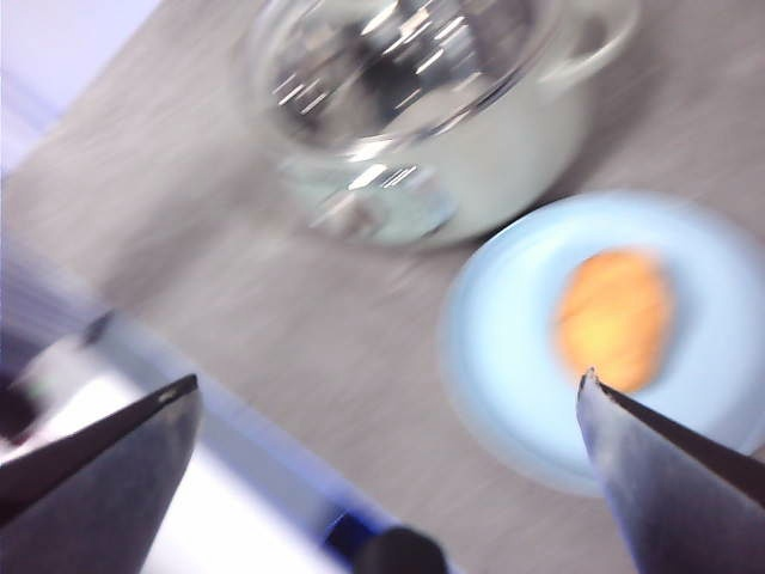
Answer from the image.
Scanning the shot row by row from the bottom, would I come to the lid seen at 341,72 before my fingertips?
No.
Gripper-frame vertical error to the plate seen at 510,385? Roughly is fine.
Down by 0.12 m.
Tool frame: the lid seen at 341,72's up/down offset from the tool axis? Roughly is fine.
Up by 0.08 m.
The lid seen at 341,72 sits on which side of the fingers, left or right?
Left.
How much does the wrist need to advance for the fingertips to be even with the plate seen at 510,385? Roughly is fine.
0.20 m.
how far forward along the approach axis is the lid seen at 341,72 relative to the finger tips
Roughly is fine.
0.40 m.
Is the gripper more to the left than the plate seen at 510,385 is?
Yes.
